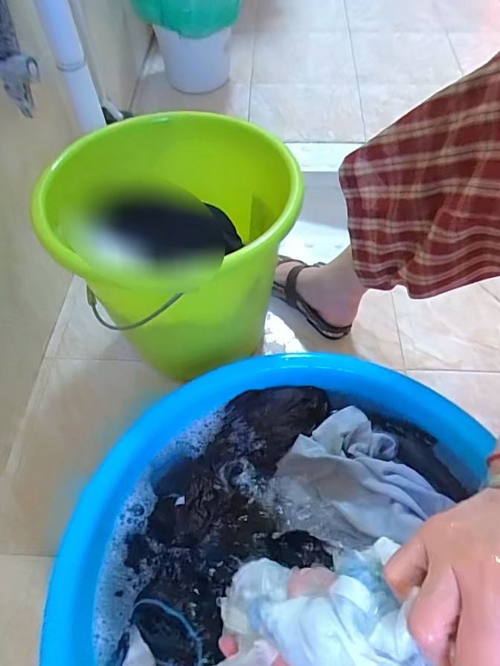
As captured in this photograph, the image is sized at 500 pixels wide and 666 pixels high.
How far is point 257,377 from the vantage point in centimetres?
52.4

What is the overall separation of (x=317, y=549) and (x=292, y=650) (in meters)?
0.194

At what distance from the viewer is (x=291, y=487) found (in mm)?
480

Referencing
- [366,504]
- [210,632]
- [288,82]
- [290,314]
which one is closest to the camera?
[210,632]

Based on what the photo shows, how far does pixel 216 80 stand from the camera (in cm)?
121.9

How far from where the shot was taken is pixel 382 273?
1.920 feet

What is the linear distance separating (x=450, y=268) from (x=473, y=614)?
373mm

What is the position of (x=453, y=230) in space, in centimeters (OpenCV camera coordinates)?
(20.8, -10.4, 42.7)

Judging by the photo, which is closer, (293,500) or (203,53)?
(293,500)

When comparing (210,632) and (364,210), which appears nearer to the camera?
(210,632)

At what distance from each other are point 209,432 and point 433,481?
263mm

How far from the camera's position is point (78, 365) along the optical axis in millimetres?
711

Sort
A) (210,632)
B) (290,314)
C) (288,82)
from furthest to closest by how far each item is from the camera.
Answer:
1. (288,82)
2. (290,314)
3. (210,632)

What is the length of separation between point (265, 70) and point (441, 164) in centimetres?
94.7

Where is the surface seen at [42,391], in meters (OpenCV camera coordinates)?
(-0.340, 0.095, 0.685)

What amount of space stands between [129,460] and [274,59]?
115.7 cm

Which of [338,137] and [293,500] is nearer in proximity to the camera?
[293,500]

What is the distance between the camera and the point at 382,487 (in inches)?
17.36

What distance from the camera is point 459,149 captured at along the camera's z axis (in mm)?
407

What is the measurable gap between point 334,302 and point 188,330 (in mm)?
267

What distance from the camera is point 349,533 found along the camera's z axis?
44.8cm

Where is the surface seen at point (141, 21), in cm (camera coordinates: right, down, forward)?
(-25.4, -73.2, 98.2)

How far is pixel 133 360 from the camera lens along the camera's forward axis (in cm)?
70.9
